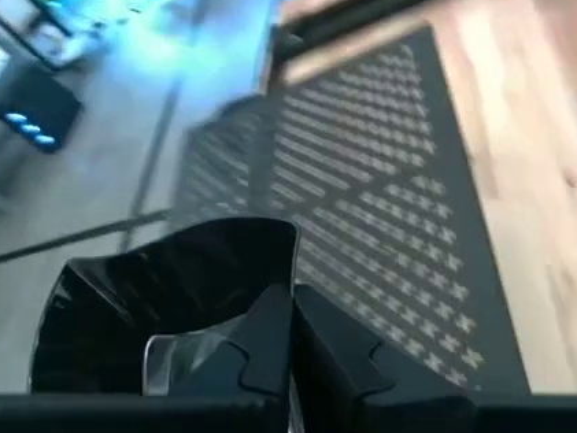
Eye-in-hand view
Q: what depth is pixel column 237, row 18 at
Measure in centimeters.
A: approx. 286.8cm
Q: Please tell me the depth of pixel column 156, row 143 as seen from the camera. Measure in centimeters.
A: approx. 252.8cm
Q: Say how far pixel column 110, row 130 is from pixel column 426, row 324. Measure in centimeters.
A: approx. 310.2cm
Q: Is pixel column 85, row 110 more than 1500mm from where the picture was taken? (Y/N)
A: Y
